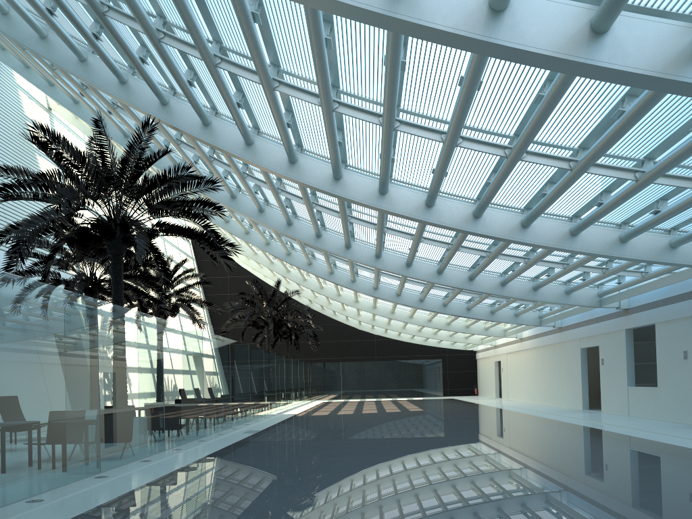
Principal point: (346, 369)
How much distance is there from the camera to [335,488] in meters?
7.36

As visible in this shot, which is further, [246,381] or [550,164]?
[246,381]

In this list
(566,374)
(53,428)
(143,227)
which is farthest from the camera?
(566,374)

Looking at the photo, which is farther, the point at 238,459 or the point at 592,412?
the point at 592,412

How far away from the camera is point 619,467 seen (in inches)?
330

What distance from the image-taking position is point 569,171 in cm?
878

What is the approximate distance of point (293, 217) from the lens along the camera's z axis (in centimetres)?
1792

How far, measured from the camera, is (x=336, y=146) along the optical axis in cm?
1010

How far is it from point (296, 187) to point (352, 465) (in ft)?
27.5

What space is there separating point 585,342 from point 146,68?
1662cm

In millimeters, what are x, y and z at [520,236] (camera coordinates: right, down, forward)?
(3411, -2606, 11548)

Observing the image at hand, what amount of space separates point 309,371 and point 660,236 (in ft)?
102

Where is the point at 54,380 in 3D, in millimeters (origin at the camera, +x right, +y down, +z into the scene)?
(-3804, 143, 7687)

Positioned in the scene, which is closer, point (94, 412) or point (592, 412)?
point (94, 412)

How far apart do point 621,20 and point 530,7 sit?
84cm

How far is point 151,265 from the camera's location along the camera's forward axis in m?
17.8

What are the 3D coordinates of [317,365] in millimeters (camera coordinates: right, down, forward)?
(-1969, -273, 41358)

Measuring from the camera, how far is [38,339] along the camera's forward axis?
24.1ft

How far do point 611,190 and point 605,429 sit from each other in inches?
249

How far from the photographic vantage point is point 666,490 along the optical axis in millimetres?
6655

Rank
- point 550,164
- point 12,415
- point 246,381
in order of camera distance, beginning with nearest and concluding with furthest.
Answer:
point 12,415 → point 550,164 → point 246,381

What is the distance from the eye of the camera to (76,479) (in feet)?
26.8

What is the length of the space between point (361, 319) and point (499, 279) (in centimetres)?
1874
